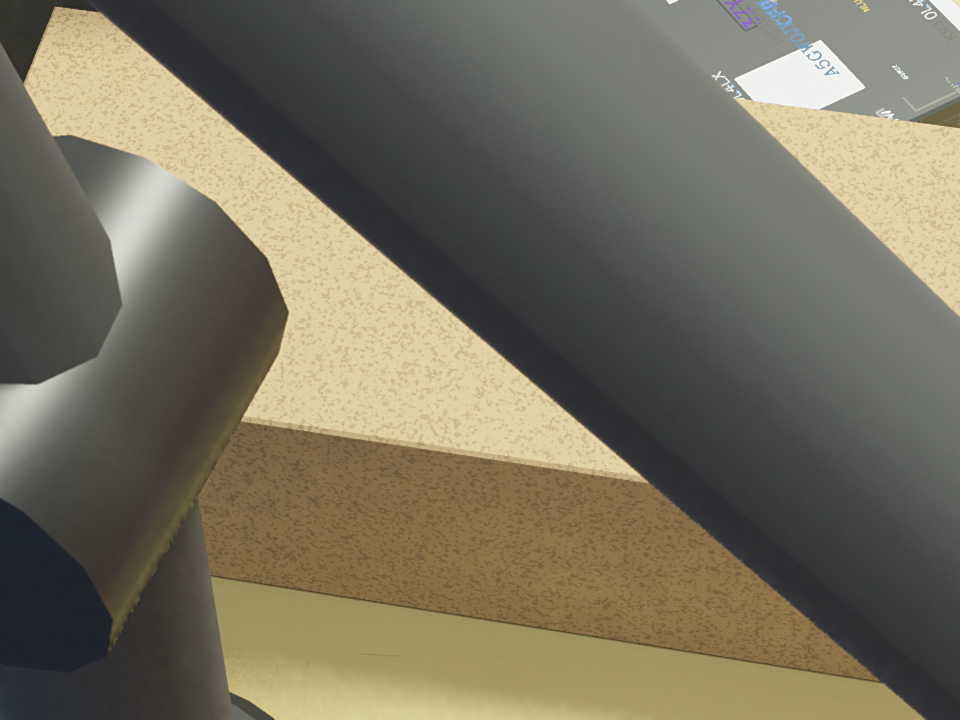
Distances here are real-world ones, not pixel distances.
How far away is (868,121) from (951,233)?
0.117ft

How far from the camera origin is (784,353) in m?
0.275

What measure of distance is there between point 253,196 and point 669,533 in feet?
0.383

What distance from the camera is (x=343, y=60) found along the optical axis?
9.96 inches

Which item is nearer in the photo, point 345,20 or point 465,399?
point 345,20

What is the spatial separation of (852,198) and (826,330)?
0.253 m

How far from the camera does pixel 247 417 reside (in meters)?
0.490

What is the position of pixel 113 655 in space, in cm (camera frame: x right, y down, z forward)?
(-5.7, 4.6, 37.7)

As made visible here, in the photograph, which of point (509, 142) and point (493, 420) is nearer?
point (509, 142)

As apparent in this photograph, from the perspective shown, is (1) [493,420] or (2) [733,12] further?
(2) [733,12]

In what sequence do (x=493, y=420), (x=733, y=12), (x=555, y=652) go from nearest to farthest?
1. (x=493, y=420)
2. (x=555, y=652)
3. (x=733, y=12)

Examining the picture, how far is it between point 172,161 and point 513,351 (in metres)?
0.265

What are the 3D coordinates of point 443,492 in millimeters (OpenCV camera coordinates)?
(-7, 27, 498)

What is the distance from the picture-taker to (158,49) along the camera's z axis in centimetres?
25.9

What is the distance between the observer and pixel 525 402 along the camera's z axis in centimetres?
49.3

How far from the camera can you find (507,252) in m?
0.266

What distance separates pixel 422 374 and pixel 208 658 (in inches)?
4.30

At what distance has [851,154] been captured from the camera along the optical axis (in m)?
0.534

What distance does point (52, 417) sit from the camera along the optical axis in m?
0.327

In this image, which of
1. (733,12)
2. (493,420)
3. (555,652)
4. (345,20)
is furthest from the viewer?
(733,12)

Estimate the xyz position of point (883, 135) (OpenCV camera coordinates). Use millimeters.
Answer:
(89, -50, 537)

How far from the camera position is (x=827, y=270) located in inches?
10.97

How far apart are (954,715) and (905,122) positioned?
25.3 centimetres
